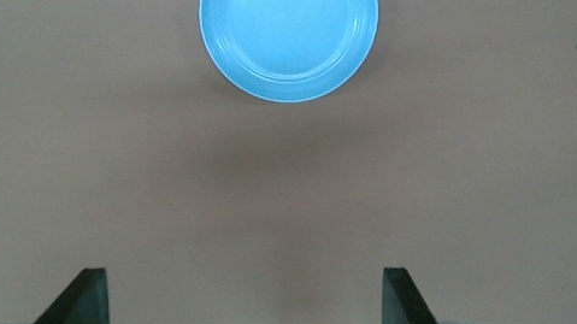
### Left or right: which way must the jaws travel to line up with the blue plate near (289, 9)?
Right.

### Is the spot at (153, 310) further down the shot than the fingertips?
Yes.

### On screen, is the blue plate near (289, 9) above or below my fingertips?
Above.

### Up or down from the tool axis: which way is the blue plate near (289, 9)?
Up.

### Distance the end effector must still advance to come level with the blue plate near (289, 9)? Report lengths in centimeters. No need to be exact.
38 centimeters.

